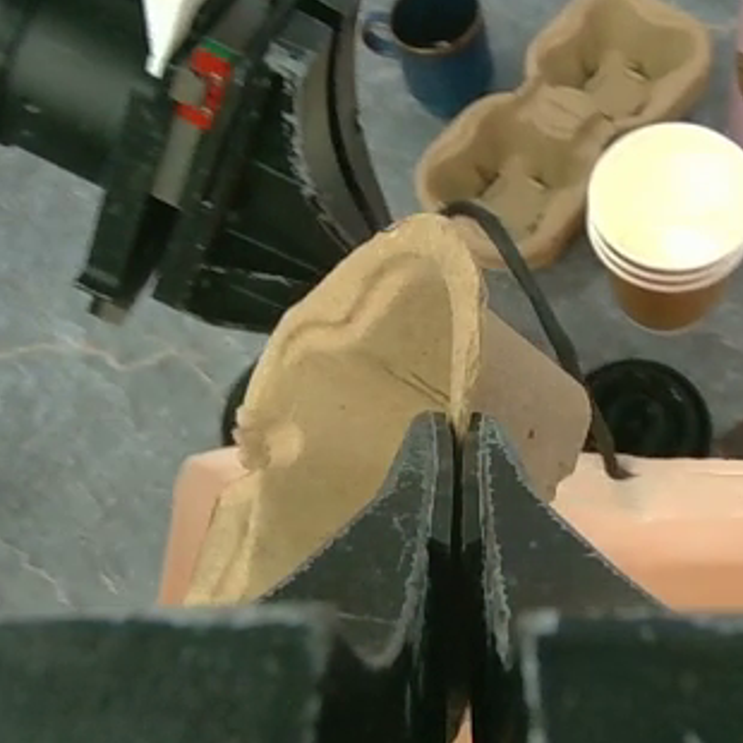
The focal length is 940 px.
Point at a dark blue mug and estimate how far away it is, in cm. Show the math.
Pixel: (435, 25)
Edges: (403, 72), (481, 15)
Size in the image = √((481 - 403)² + (72 - 15)²) = 97 px
Actual size ≈ 6.8 cm
Distance = focal length · actual size / size in the image = 940 · 6.8 / 97 = 65.9 cm
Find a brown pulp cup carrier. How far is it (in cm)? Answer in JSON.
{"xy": [619, 65], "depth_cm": 64.3}
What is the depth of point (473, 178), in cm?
60.9
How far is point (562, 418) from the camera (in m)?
0.192
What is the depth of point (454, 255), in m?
0.163
